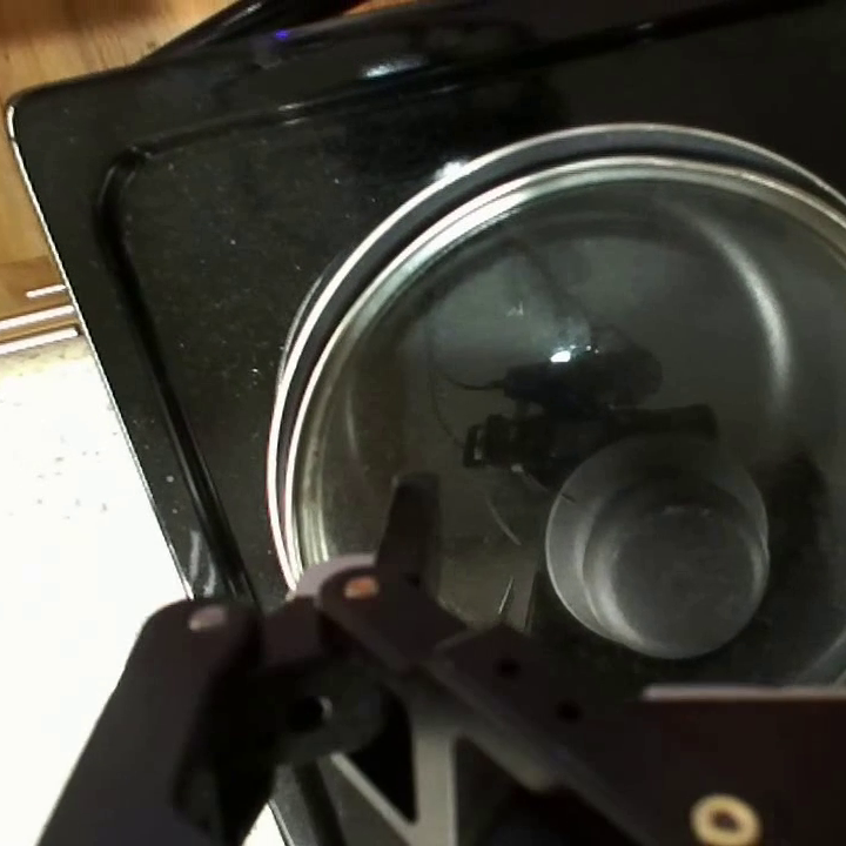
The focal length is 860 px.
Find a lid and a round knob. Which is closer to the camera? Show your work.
Lid: at (841, 293), depth ≈ 25.7 cm
Round knob: at (672, 563), depth ≈ 19.4 cm
Comparison: 19.4 < 25.7
Closer to the camera: round knob
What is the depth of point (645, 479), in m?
0.203
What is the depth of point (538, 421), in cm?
31.8
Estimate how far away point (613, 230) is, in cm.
28.3
